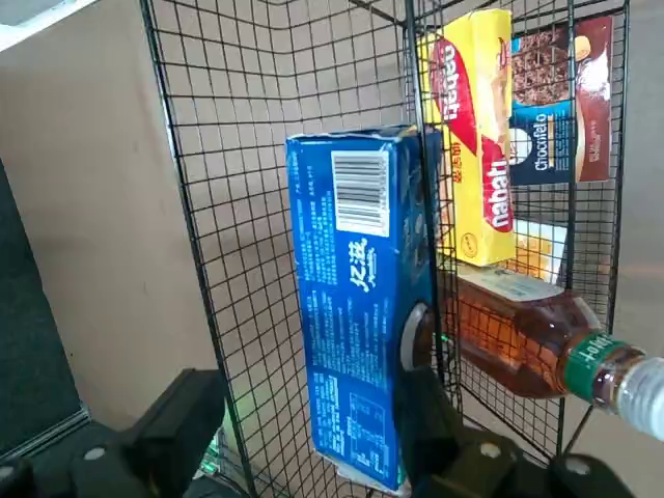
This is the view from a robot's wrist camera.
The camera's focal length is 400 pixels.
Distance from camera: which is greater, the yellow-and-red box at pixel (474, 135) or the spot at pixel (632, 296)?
the spot at pixel (632, 296)

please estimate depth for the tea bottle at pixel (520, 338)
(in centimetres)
around 26.7 centimetres

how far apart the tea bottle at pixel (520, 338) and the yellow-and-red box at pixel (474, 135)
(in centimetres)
around 16.0 centimetres

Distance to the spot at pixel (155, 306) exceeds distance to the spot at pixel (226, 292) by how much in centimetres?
around 16.2 centimetres

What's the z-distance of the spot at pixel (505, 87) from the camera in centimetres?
around 30.6 centimetres

